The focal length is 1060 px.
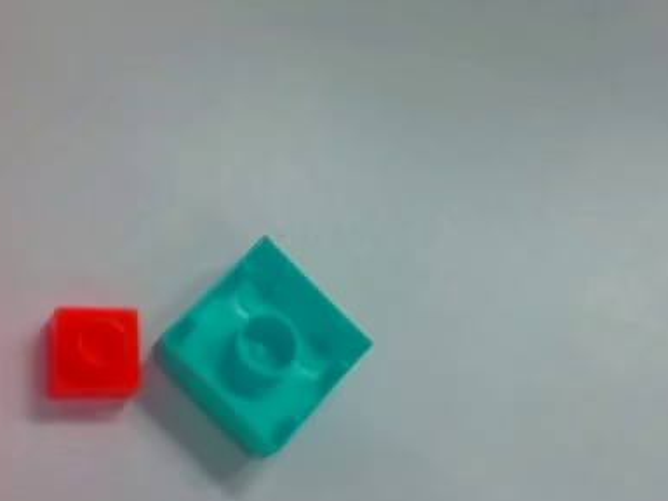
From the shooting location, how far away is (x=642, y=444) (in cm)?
25.0

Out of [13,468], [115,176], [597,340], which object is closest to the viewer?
[13,468]

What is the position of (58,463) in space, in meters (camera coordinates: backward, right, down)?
(-0.198, -0.052, 0.040)

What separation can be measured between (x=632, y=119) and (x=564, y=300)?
2.36 inches

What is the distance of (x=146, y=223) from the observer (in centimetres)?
22.2

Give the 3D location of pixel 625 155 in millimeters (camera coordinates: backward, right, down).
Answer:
(-280, 76, -25)

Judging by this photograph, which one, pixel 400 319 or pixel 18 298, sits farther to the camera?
pixel 400 319

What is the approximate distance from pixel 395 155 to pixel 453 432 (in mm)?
67

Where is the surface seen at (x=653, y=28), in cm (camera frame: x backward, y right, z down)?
(-30.0, 8.9, -6.2)

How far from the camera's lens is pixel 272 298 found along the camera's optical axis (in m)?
0.219

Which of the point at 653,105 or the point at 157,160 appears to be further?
the point at 653,105

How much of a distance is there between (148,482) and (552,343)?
0.102 meters

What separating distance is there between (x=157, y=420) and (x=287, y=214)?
5.5 cm

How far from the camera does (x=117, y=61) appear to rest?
9.16 inches

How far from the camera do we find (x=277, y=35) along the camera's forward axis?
25.1cm

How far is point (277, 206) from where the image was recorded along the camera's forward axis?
0.236 meters

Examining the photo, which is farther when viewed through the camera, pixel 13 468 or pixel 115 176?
pixel 115 176

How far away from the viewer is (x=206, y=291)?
222mm

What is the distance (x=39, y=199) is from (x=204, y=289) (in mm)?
38

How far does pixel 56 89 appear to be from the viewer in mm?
225

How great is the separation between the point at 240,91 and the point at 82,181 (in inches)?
1.73

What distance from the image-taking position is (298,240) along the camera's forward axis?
234 mm

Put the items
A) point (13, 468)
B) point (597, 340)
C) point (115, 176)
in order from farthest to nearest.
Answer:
point (597, 340) → point (115, 176) → point (13, 468)
